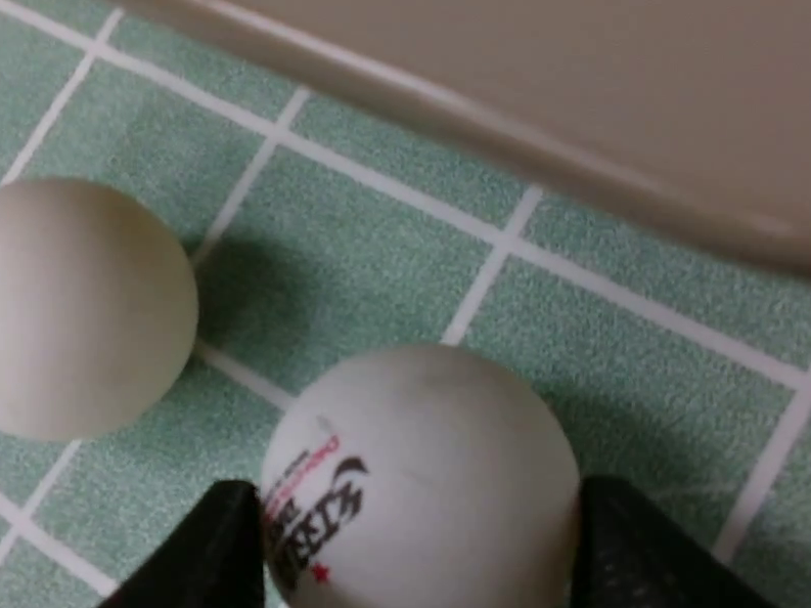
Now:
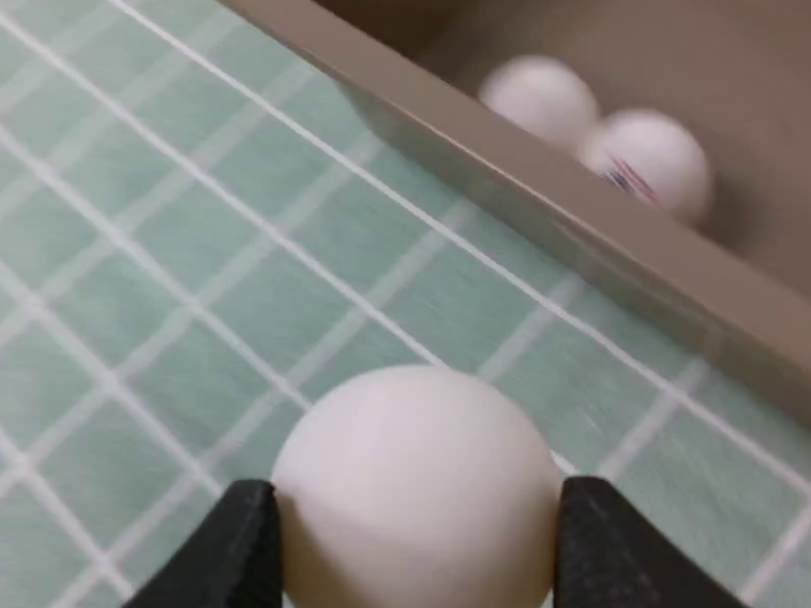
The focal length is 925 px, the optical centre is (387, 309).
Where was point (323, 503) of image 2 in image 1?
moved
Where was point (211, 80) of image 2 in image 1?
out of view
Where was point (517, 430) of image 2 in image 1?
moved
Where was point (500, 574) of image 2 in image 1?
moved
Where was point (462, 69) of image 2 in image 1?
out of view
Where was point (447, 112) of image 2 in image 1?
out of view
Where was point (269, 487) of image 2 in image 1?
on the gripper
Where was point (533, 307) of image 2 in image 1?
[67, 56]
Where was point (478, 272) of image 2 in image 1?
out of view
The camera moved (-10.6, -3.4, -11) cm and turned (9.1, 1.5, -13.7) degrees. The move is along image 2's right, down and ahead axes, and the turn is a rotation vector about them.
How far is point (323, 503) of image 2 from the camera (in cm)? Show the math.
Same point in image 1: it moved, so can't triangulate
Depth ≈ 10.9 cm
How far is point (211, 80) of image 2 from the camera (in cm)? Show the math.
Same point in image 1: out of view, so can't triangulate
Depth ≈ 38.2 cm
